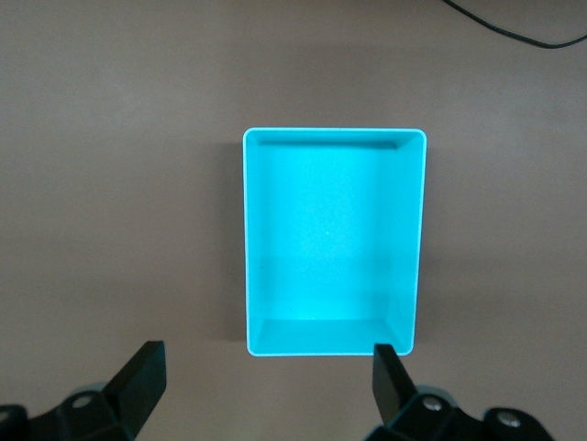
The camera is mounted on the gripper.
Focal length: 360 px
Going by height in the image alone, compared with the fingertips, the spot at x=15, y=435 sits lower.
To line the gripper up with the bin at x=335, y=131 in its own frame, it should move 0.06m right and 0.14m up.
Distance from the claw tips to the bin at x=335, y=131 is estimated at 0.35m.
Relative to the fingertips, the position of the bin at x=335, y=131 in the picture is higher.
